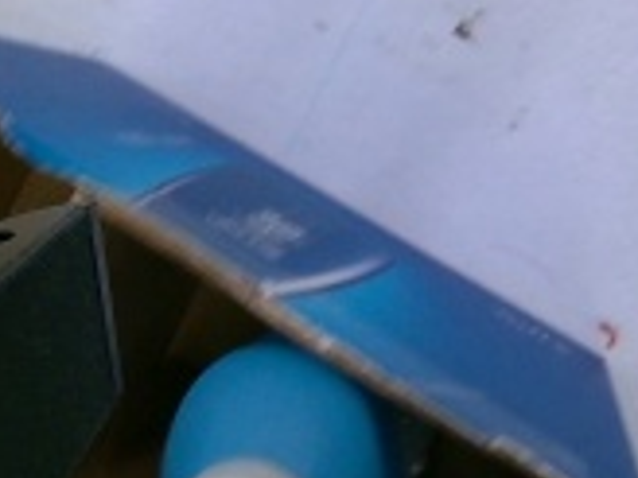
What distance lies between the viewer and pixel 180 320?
1.209 feet

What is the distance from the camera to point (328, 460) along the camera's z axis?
18.3 cm

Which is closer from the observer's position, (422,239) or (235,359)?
(235,359)

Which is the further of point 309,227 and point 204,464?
point 309,227

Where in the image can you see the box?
(394, 320)

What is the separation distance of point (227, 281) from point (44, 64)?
143mm

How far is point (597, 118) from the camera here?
32.5cm

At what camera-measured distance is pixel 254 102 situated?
357 millimetres

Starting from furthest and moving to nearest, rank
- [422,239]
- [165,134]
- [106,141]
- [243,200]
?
[422,239] > [165,134] > [243,200] > [106,141]

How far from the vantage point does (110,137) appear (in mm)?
244

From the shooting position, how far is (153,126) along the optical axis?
0.29 m

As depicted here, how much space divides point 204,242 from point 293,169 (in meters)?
0.16

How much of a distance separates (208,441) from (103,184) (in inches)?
2.47

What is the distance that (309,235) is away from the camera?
263 millimetres

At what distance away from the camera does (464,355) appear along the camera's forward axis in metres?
0.23

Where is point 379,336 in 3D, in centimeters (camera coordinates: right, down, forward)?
(1.5, 2.3, 20.5)

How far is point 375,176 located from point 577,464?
0.582 feet

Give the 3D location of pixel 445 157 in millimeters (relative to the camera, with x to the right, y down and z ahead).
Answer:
(52, -33, 341)
